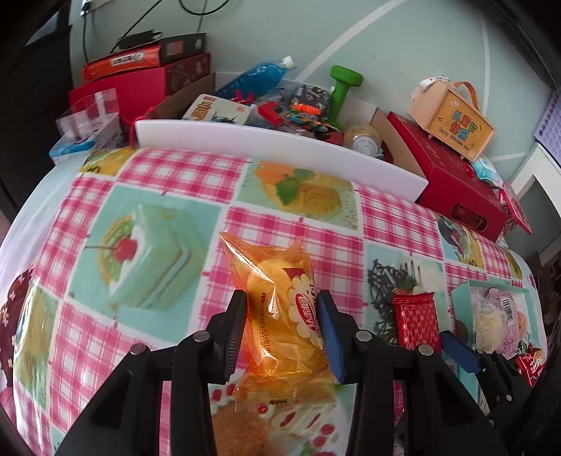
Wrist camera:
(1) More than 190mm between the camera and the orange snack packet at (281, 309)? Write 1 for yes and 0 for no.
Solution: 0
(2) Distance from pixel (298, 227) to the orange snack packet at (281, 309)? (Unit: mm) Just the number.
Solution: 96
(3) In this picture, how far from the camera is pixel (298, 227)? (Unit: mm) Just the number.
Solution: 184
(4) Which would the camera see as farther away: pixel (214, 225) or pixel (209, 147)?
Solution: pixel (209, 147)
(5) Check whether pixel (344, 63) lies at a greater depth than pixel (417, 257). Write 1 for yes and 0 for no.
Solution: 1
